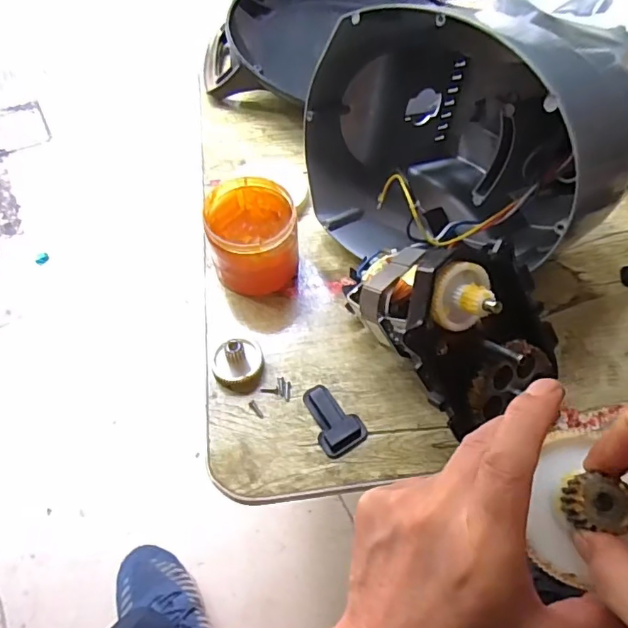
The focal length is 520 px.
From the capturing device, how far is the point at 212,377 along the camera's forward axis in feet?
1.483

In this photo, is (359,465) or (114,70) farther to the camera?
(114,70)

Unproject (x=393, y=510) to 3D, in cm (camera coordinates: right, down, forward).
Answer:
(3.8, 9.5, 24.8)

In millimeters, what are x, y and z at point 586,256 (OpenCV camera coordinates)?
(279, -58, 528)

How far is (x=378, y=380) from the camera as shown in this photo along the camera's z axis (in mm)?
451

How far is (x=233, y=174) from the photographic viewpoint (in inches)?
22.94

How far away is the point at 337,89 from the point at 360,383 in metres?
0.275

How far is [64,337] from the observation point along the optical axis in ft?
3.317

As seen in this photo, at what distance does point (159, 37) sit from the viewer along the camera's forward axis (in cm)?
152.1

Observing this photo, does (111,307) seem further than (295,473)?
Yes

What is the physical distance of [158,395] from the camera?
3.118 feet

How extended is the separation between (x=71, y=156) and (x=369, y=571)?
1329mm

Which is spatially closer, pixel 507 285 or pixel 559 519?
pixel 559 519

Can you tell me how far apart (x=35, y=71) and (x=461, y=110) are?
1.430m

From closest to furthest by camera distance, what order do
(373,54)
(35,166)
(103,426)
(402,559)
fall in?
(402,559), (373,54), (103,426), (35,166)

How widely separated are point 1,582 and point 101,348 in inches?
16.18

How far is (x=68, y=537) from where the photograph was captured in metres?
0.801

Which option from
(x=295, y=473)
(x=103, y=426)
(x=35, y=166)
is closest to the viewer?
(x=295, y=473)

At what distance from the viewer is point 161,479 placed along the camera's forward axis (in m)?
0.865

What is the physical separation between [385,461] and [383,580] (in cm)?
17.7

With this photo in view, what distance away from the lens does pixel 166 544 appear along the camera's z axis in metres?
0.808

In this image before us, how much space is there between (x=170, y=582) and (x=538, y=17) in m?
0.850

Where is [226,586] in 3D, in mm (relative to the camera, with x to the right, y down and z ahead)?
(-129, 402, 760)
